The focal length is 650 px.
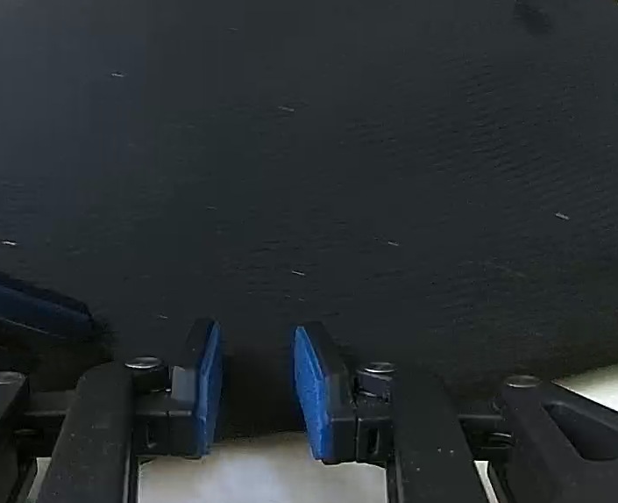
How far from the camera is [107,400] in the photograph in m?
0.085

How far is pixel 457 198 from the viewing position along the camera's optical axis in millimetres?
185

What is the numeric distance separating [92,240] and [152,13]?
0.315ft

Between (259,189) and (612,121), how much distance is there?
0.112 m

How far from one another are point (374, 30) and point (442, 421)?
168 millimetres

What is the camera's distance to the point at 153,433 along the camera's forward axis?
9.5 cm

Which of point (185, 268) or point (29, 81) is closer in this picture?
point (185, 268)

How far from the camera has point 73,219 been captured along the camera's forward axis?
20.8 centimetres

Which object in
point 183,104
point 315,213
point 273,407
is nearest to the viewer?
point 273,407

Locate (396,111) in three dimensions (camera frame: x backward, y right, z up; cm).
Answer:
(-20.2, 2.8, 4.3)

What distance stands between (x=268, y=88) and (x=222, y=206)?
1.80 inches

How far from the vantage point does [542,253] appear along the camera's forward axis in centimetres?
17.3

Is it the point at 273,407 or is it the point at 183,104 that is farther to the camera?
the point at 183,104

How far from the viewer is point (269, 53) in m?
0.220

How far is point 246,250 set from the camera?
191 mm

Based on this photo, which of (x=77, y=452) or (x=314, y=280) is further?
(x=314, y=280)

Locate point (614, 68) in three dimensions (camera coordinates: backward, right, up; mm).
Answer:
(-197, 103, 59)

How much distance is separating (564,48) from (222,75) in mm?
119

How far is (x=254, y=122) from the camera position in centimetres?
20.9

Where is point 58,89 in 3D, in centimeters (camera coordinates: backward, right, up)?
(-23.3, -9.6, 6.1)

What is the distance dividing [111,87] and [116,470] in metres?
0.187

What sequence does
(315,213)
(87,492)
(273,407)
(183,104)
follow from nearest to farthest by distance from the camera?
(87,492), (273,407), (315,213), (183,104)

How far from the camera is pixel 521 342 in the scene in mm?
165
